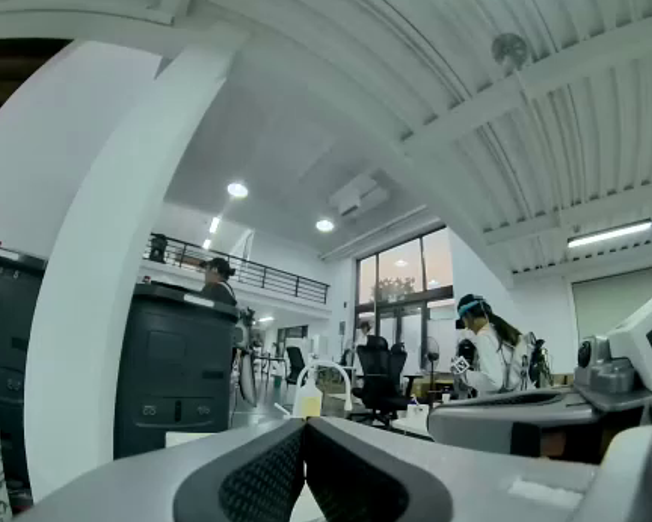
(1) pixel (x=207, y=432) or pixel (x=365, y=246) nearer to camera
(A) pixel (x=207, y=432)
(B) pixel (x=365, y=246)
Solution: (A)
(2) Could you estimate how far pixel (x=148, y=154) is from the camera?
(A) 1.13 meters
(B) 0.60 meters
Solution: (B)
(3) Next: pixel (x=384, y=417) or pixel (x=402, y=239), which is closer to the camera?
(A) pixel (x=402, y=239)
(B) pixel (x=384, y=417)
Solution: (B)
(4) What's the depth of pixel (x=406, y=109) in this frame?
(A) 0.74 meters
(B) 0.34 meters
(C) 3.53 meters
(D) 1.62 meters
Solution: (D)
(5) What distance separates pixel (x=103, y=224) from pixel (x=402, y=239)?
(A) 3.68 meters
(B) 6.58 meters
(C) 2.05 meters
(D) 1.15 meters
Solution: (B)
